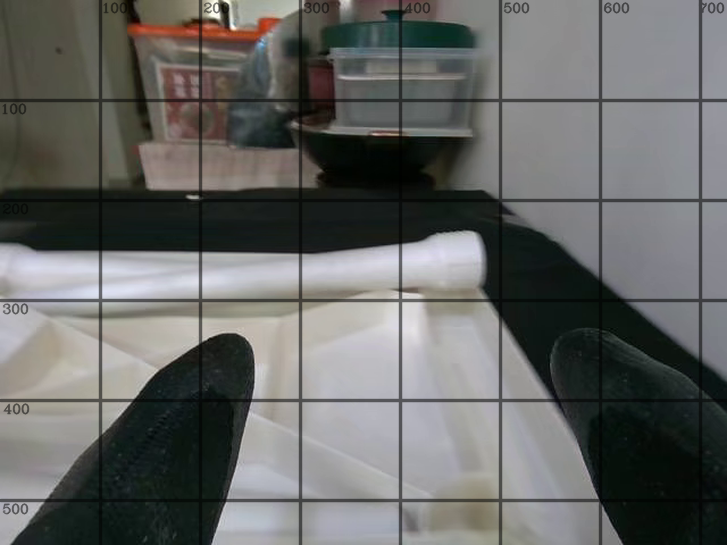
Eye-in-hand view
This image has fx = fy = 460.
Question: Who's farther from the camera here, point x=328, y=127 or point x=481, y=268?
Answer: point x=328, y=127

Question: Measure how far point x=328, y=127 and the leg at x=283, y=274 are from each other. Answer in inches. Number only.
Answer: 23.2

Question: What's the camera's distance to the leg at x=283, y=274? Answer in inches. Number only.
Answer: 14.3

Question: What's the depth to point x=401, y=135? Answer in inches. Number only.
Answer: 33.1

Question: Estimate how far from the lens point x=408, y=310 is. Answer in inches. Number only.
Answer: 13.3

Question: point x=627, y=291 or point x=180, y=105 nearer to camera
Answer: point x=627, y=291

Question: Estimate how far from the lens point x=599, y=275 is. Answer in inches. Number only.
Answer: 21.2

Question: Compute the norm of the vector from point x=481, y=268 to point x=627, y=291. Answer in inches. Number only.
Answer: 9.9

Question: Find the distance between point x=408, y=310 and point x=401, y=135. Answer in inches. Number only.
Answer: 22.6

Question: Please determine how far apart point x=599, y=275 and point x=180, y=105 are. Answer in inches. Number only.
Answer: 38.1

